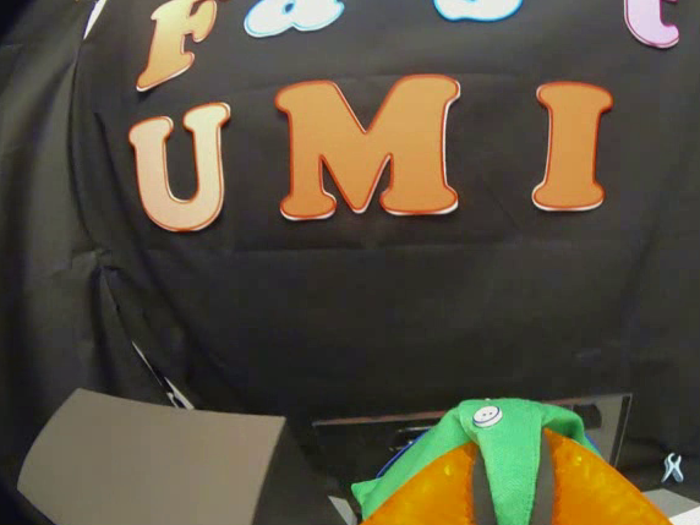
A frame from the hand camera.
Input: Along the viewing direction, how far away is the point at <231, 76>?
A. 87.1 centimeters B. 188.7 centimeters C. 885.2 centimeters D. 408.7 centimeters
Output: A
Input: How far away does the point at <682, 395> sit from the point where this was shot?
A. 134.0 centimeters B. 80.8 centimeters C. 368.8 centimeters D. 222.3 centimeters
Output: B
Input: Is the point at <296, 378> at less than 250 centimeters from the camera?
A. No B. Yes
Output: B
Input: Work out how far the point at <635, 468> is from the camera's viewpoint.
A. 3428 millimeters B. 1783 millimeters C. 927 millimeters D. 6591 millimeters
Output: C
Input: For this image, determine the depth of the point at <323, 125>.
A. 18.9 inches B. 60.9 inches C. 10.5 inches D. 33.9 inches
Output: D
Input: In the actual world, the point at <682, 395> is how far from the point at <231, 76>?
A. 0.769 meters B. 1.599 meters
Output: B
